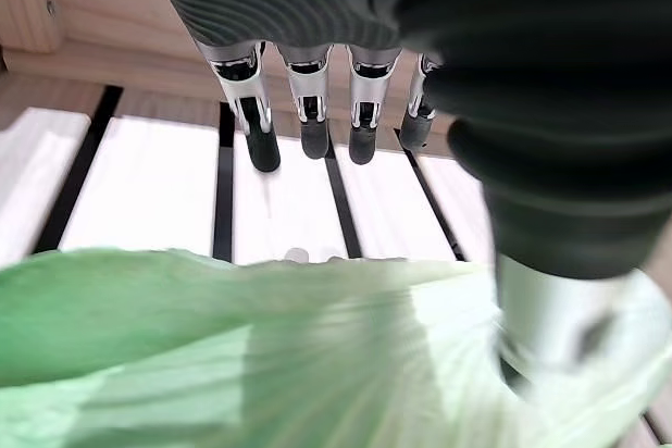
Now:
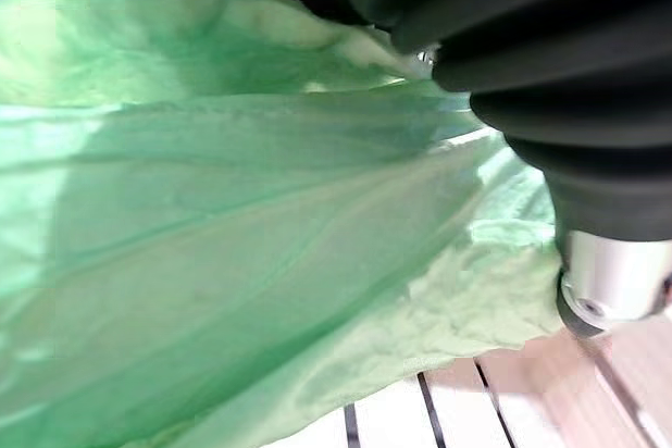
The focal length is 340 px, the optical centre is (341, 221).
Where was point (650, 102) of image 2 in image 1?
on the gripper
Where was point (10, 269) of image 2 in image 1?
out of view
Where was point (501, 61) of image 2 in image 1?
on the gripper
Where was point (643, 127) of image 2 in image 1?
on the gripper
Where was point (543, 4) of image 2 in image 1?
on the gripper
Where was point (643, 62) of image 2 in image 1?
on the gripper
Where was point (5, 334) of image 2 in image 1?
out of view
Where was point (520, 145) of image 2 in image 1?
on the gripper
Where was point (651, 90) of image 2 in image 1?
on the gripper
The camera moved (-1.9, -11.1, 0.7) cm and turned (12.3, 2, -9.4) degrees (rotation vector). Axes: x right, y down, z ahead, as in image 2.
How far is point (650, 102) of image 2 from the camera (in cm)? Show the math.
In image 1: it moves with the camera, so can't triangulate
Estimated depth ~ 4.6 cm
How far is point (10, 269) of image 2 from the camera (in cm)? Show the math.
In image 1: out of view, so can't triangulate
Estimated depth ~ 8.5 cm
